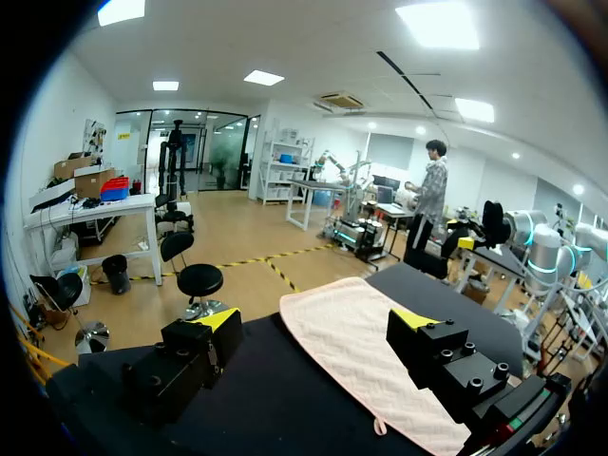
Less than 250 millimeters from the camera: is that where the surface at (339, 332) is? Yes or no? No
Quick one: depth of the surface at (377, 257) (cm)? 250.8 centimeters
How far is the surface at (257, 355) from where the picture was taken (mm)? 319 millimeters
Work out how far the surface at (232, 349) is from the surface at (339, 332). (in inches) 14.6 inches
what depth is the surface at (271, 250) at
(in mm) 2208 millimeters
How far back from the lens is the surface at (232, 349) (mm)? 89 millimeters
